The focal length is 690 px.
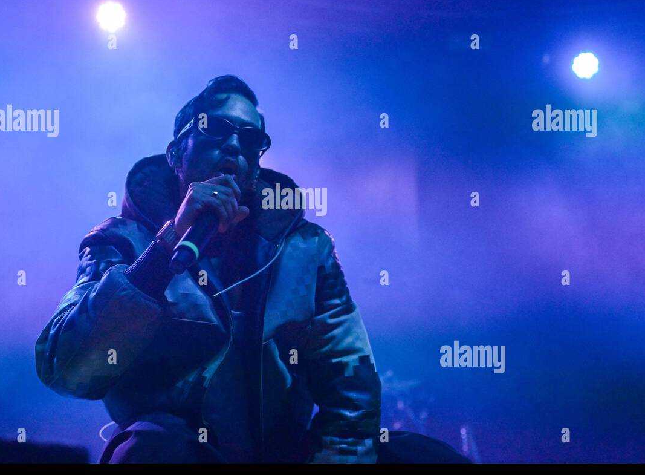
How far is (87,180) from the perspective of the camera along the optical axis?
2977 millimetres

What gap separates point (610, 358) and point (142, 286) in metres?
2.09

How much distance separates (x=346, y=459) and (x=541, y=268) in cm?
121

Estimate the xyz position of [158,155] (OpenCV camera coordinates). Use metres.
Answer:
(-0.72, -0.36, 3.00)

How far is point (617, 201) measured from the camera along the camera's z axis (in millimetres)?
3163

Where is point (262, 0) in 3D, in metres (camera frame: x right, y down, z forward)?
(-0.27, -1.06, 3.06)

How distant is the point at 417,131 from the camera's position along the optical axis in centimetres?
310

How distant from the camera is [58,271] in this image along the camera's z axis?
295 centimetres

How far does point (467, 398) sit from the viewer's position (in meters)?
3.08

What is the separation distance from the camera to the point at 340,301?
3035 millimetres

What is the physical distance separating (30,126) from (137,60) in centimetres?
55

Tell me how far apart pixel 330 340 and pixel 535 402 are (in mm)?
964

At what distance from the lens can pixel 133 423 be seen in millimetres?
2904

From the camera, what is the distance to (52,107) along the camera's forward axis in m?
2.97

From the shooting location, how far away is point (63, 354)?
286cm

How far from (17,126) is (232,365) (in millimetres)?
1409

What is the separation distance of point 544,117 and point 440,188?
58 centimetres

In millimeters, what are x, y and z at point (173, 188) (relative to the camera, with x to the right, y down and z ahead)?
(-653, -214, 2979)
